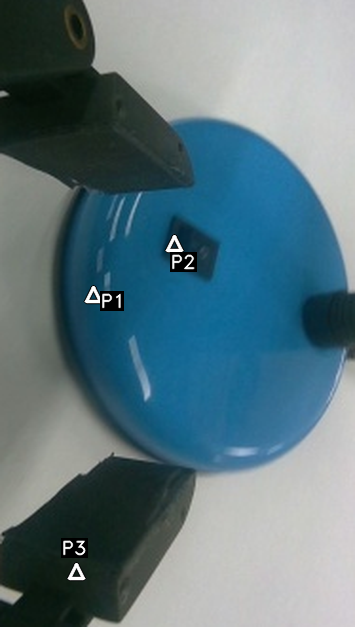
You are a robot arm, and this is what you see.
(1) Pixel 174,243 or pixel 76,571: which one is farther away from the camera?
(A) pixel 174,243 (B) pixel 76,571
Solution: A
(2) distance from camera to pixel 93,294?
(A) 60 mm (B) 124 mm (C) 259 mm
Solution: B
